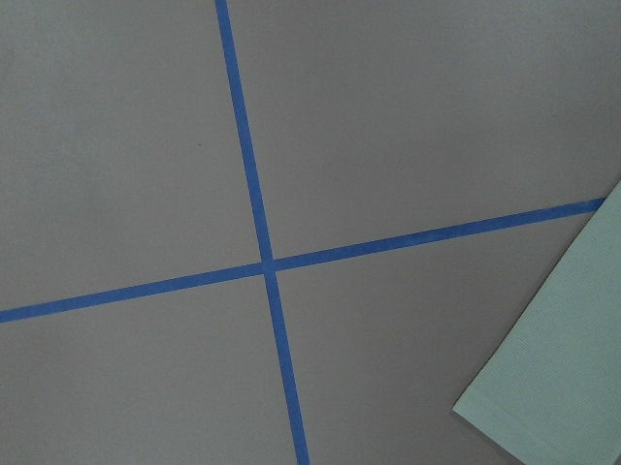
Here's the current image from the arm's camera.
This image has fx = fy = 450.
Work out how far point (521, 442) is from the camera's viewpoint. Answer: 0.359 metres
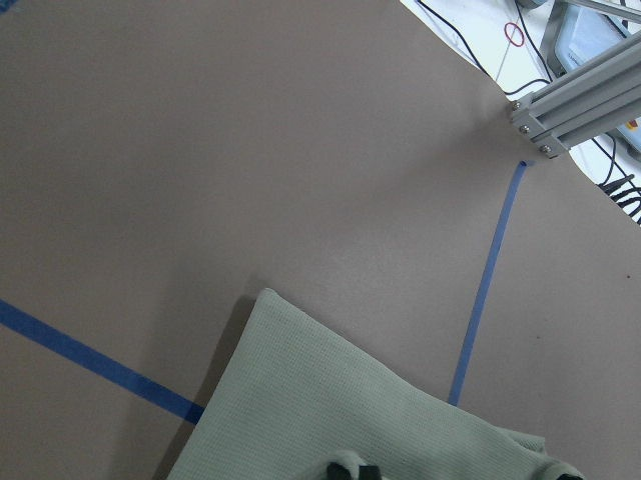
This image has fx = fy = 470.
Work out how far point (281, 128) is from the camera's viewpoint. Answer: 0.346 metres
